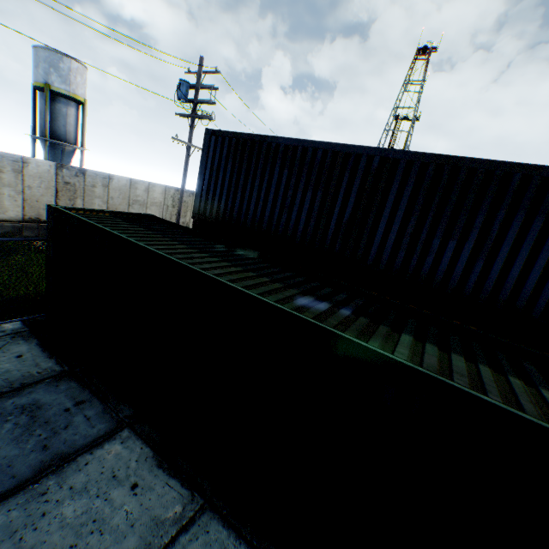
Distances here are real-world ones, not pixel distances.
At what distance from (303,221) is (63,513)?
7039 millimetres

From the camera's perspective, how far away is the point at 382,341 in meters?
3.38

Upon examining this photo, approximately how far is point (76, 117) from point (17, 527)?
35284 millimetres

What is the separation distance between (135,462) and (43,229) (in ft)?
45.9

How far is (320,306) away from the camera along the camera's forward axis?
411cm

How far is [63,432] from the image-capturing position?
172 inches

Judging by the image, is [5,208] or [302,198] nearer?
[302,198]

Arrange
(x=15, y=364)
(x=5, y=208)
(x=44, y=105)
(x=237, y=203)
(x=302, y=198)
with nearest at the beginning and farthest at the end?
(x=15, y=364), (x=302, y=198), (x=237, y=203), (x=5, y=208), (x=44, y=105)

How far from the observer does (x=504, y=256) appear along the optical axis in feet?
18.1

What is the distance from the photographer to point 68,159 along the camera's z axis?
28.4 metres

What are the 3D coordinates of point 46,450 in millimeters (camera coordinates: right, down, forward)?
(-3364, 2604, 4055)

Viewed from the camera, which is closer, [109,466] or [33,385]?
[109,466]

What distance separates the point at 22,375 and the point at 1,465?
199cm

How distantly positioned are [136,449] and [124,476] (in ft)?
1.47

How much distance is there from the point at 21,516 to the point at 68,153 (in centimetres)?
3430

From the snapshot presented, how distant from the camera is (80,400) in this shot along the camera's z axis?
5023 millimetres

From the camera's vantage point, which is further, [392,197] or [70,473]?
[392,197]

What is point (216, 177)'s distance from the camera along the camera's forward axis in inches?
359

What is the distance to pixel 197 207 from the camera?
9.59 metres

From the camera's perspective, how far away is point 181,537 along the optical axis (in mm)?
3441

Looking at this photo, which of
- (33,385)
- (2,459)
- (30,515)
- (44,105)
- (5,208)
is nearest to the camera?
(30,515)

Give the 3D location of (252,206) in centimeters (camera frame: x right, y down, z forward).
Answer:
(-68, -211, 848)

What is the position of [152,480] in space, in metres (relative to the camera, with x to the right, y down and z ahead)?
(-1.78, 3.00, 3.99)
